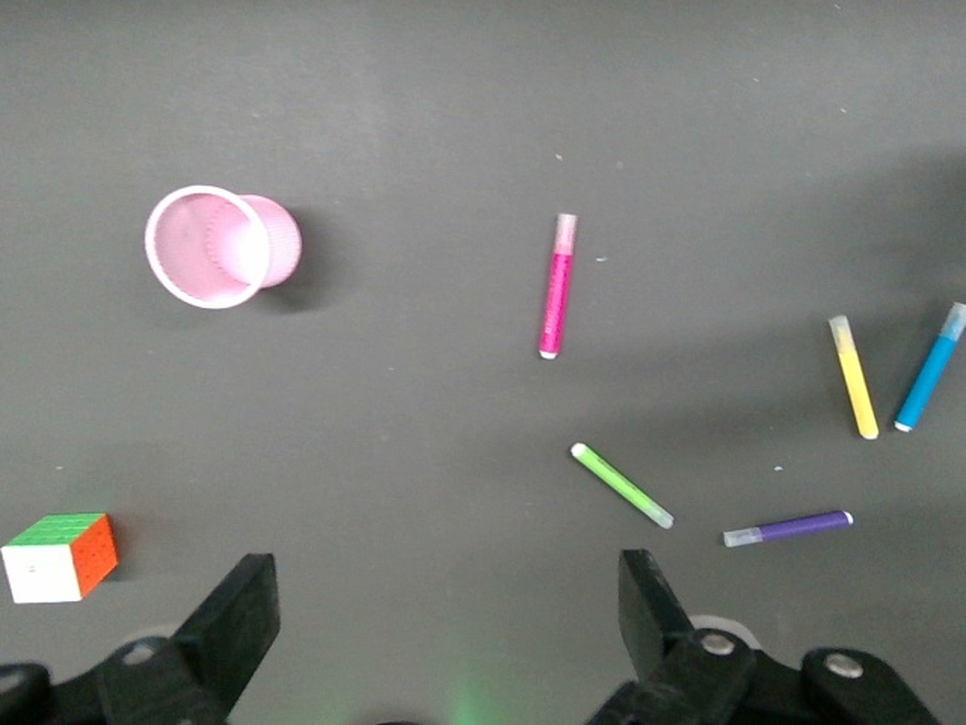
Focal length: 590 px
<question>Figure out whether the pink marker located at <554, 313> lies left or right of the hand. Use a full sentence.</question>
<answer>With the gripper as reference, the pink marker located at <554, 313> sits to the right.</answer>
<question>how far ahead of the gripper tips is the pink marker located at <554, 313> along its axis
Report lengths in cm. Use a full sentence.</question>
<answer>The gripper's remaining advance to be level with the pink marker located at <554, 313> is 38.7 cm.</answer>
